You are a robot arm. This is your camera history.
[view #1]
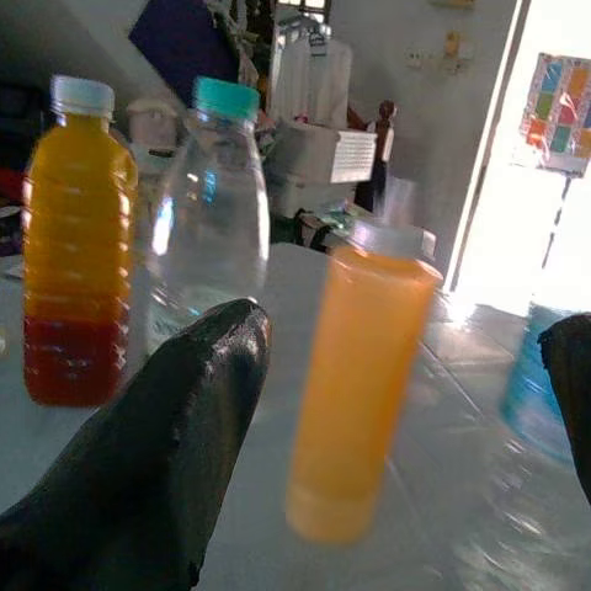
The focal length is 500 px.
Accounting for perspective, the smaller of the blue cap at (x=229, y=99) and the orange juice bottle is the blue cap.
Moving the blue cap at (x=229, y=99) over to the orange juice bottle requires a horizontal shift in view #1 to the left.
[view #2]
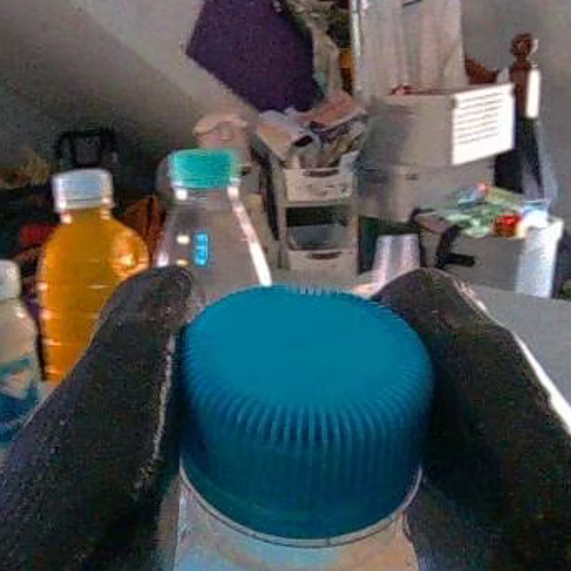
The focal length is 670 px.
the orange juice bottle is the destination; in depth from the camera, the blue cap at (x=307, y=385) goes farther
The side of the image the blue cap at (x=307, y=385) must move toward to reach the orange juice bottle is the left.
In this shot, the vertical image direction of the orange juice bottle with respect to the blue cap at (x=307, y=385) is up.
